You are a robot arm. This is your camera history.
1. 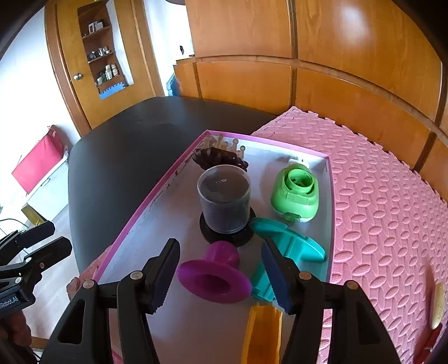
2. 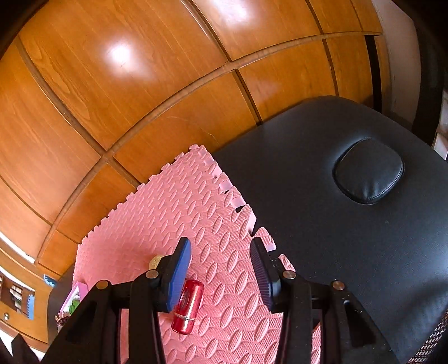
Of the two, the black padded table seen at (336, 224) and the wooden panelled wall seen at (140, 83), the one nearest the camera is the black padded table.
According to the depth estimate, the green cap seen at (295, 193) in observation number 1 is 0.151 m from the camera.
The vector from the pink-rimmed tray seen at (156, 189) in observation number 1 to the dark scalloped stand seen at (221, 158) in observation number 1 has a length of 0.080 m.
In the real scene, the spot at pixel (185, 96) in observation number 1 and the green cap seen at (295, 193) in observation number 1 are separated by 0.727 m, point to point.
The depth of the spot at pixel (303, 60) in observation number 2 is 0.355 m.
